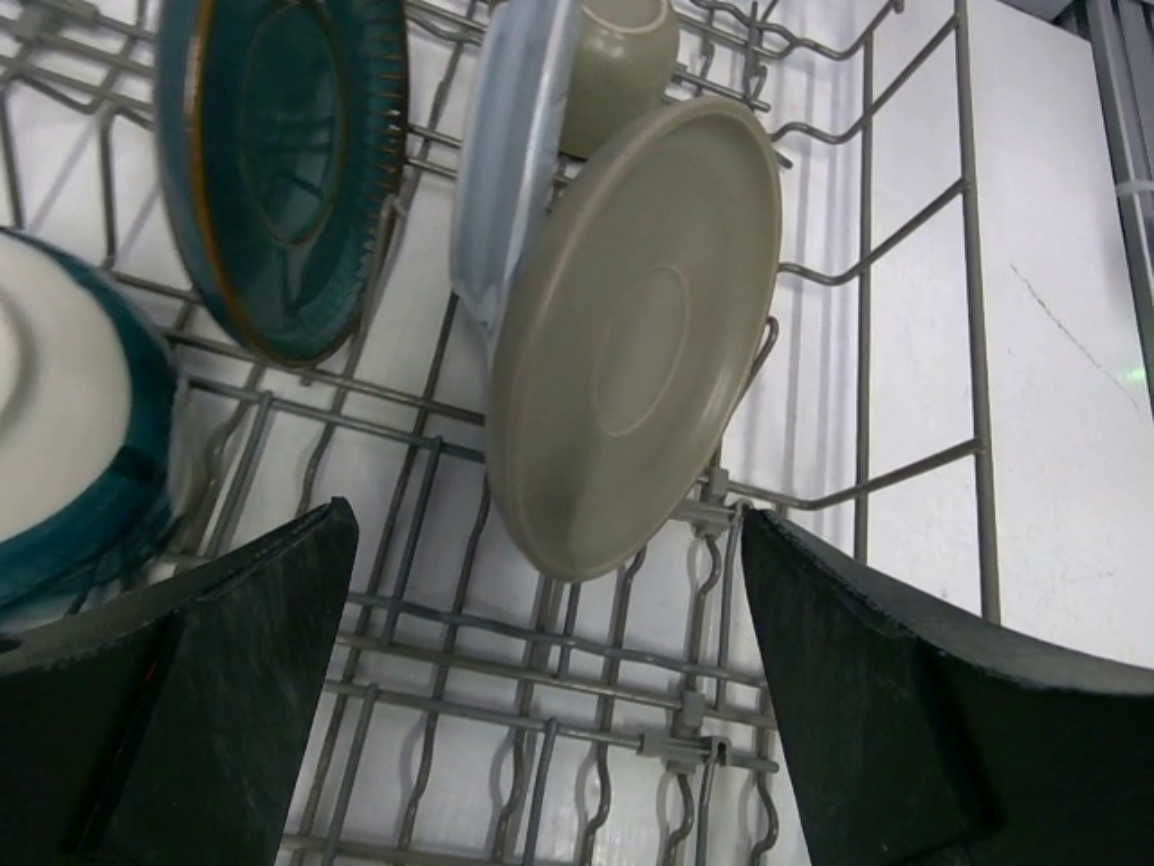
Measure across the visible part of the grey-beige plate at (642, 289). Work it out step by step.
Actual size ≈ 13.0 cm
Edge pixels: (549, 575), (708, 97)
Size in pixels = √((708 - 549)² + (575 - 97)²) = 504 px
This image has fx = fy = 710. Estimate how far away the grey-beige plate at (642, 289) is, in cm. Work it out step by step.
Distance = focal length · actual size / size in pixels = 710 · 13.0 / 504 = 18.3 cm
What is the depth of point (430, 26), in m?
0.31
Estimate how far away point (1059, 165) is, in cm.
42.0
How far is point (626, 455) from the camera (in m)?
0.23
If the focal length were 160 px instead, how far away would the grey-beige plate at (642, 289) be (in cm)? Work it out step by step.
Distance = focal length · actual size / size in pixels = 160 · 13.0 / 504 = 4.1 cm
